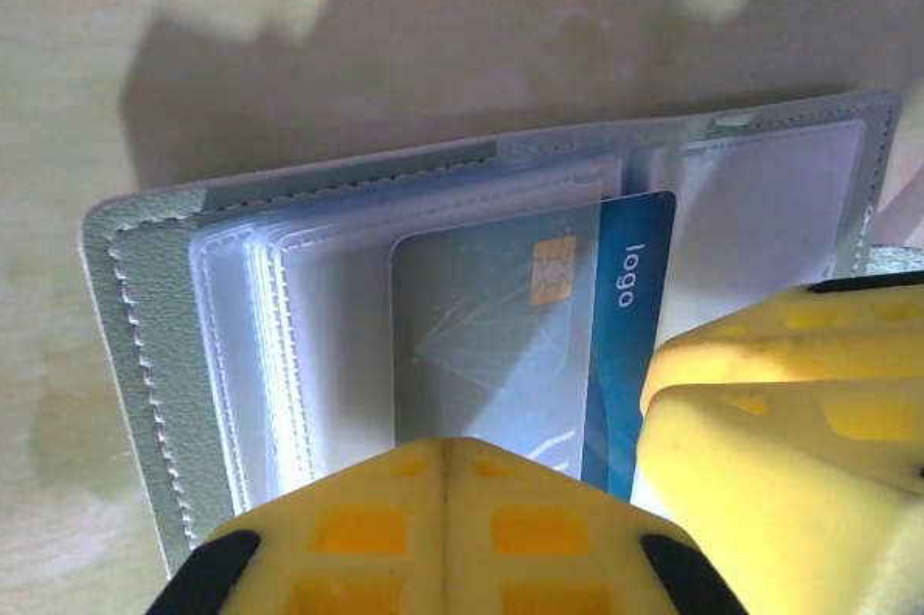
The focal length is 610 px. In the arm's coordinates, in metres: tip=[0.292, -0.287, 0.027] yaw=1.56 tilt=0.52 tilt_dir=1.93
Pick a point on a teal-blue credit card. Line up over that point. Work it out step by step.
Teal-blue credit card: pixel (493, 297)
Where the gripper would land: (444, 430)
Gap right in the picture ≈ 0.008 m
Gap up in the picture ≈ 0.022 m
Picture right, in the arm's axes = (cos(yaw), sin(yaw)) = (cos(1.56), sin(1.56)) = (0.011, 1.000)
Picture up, in the arm's axes = (-sin(yaw), cos(yaw)) = (-1.000, 0.011)
Move = gap right · picture right + gap up · picture up = 0.008 · (0.011, 1.000) + 0.022 · (-1.000, 0.011) = (-0.022, 0.008) m
Goal = tip + move = (0.292, -0.287) + (-0.022, 0.008) = (0.270, -0.279) m
Distance to move = √((-0.022)² + 0.008²) = 0.023 m
Lined up before moving (within 0.02 m)? 0.023 ≥ 0.02, so no
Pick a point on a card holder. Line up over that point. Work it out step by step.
Card holder: pixel (775, 184)
Where the gripper would land: (444, 430)
Gap right in the picture ≈ 0.076 m
Gap up in the picture ≈ 0.032 m
Picture right, in the arm's axes = (cos(yaw), sin(yaw)) = (cos(1.56), sin(1.56)) = (0.011, 1.000)
Picture up, in the arm's axes = (-sin(yaw), cos(yaw)) = (-1.000, 0.011)
Move = gap right · picture right + gap up · picture up = 0.076 · (0.011, 1.000) + 0.032 · (-1.000, 0.011) = (-0.031, 0.076) m
Goal = tip + move = (0.292, -0.287) + (-0.031, 0.076) = (0.261, -0.211) m
Distance to move = √((-0.031)² + 0.076²) = 0.082 m
Lined up before moving (within 0.02 m)? 0.082 ≥ 0.02, so no
